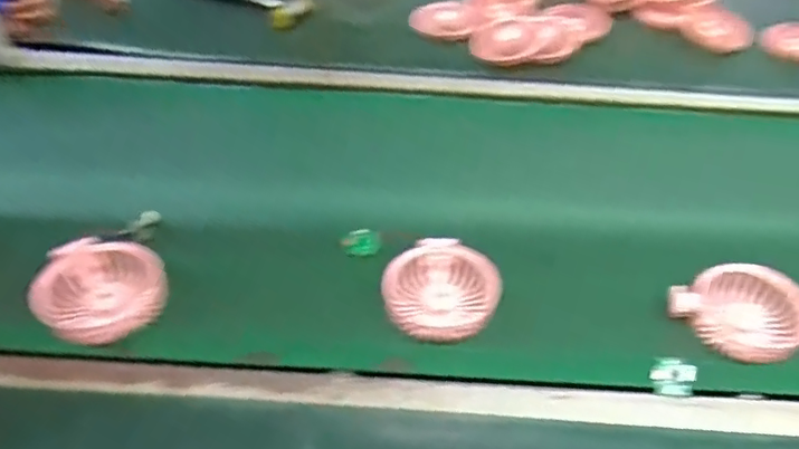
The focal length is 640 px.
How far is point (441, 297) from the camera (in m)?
0.531
